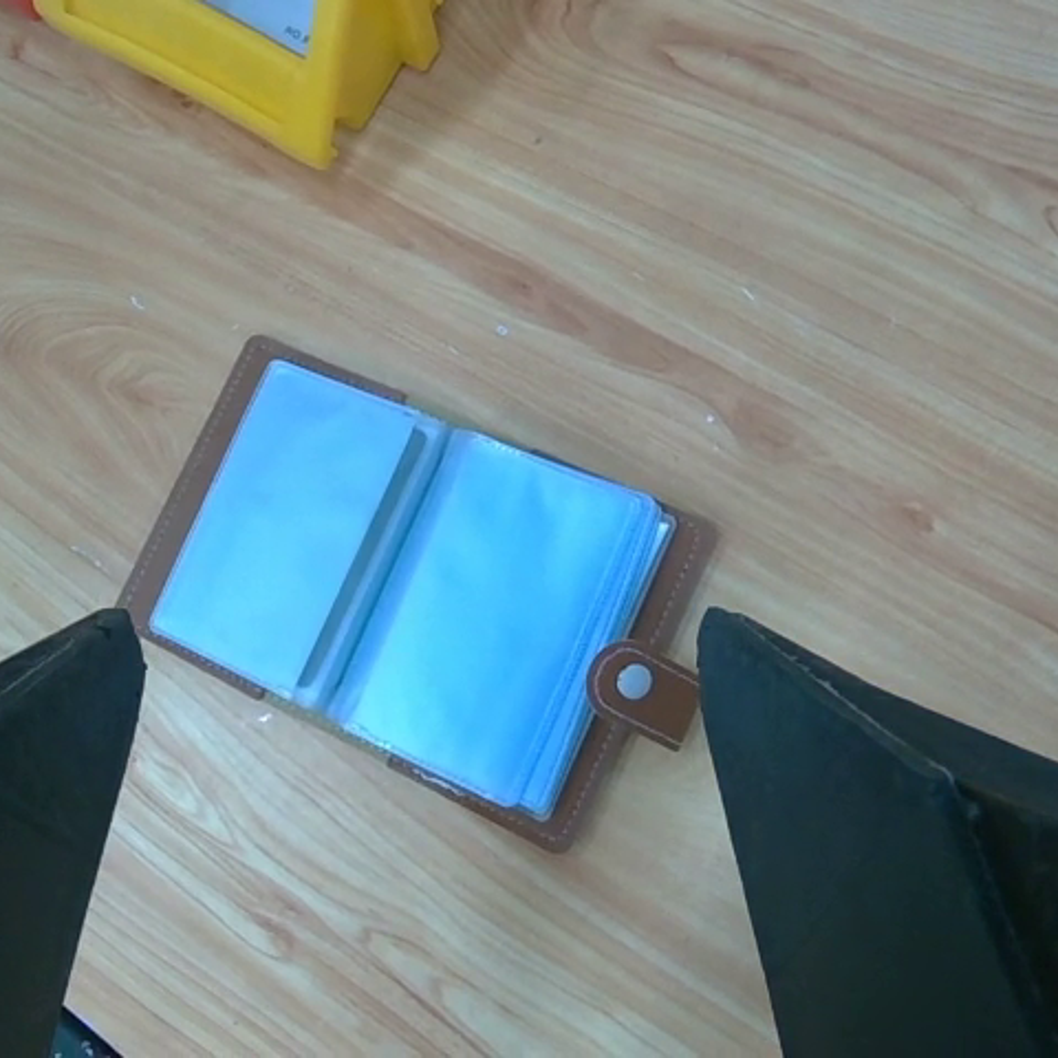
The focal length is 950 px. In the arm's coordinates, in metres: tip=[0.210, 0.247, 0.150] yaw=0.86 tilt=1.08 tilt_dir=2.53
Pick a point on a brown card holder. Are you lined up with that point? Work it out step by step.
Brown card holder: pixel (644, 693)
Spot straight below the gripper: (483, 668)
Offset right in the picture ≈ 0.044 m
Offset up in the picture ≈ -0.007 m
Picture right, in the arm's axes = (cos(yaw), sin(yaw)) = (cos(0.86), sin(0.86)) = (0.652, 0.758)
Picture up, in the arm's axes = (-sin(yaw), cos(yaw)) = (-0.758, 0.652)
Move = offset right × picture right + offset up × picture up = 0.044 × (0.652, 0.758) + (-0.007) × (-0.758, 0.652) = (0.034, 0.029) m
Goal = tip + move = (0.210, 0.247) + (0.034, 0.029) = (0.244, 0.276) m
Distance to move = √(0.034² + 0.029²) = 0.045 m
Lined up (within 0.02 m)? 0.045 ≥ 0.02, so no
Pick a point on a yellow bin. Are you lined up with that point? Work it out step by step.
Yellow bin: pixel (287, 93)
Spot straight below the gripper: (483, 668)
Offset right in the picture ≈ -0.050 m
Offset up in the picture ≈ 0.168 m
Picture right, in the arm's axes = (cos(yaw), sin(yaw)) = (cos(0.86), sin(0.86)) = (0.652, 0.758)
Picture up, in the arm's axes = (-sin(yaw), cos(yaw)) = (-0.758, 0.652)
Move = offset right × picture right + offset up × picture up = -0.050 × (0.652, 0.758) + 0.168 × (-0.758, 0.652) = (-0.160, 0.072) m
Goal = tip + move = (0.210, 0.247) + (-0.160, 0.072) = (0.050, 0.319) m
Distance to move = √((-0.160)² + 0.072²) = 0.175 m
Lined up (within 0.02 m)? 0.175 ≥ 0.02, so no
